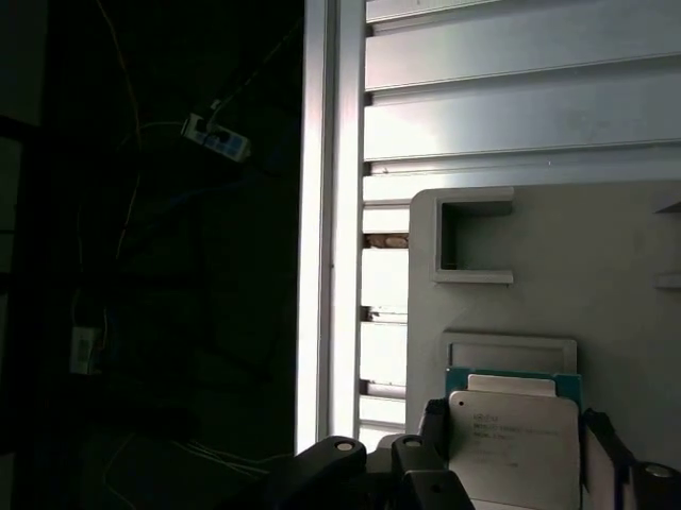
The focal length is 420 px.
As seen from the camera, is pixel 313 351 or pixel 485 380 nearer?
pixel 485 380

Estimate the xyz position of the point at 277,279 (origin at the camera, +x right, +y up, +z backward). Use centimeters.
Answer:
(-17.3, -4.8, -119.6)

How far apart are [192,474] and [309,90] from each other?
4.561ft

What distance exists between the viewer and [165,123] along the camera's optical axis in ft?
4.675

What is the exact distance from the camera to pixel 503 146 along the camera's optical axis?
0.204 meters

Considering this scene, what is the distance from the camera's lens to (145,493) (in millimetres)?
1434

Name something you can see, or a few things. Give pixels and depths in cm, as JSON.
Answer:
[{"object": "ribbed desk", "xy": [511, 106], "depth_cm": 20.2}, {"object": "cpu", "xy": [513, 452], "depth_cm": 14.0}, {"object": "grey tray", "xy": [596, 267], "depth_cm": 17.7}]

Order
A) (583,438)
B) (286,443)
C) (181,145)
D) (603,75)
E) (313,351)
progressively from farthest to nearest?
(181,145), (286,443), (313,351), (603,75), (583,438)

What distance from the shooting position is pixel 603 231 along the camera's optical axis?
176 mm

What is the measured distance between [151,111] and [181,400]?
39.17 inches

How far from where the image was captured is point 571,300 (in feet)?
0.594

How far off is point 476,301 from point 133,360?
1.527 meters

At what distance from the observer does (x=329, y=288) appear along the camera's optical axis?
0.238 metres

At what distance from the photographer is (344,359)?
23.3cm

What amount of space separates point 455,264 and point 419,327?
0.127 ft

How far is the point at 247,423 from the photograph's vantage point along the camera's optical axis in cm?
121.6

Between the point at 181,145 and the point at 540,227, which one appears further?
the point at 181,145

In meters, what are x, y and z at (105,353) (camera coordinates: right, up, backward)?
(-0.862, -0.335, -1.551)
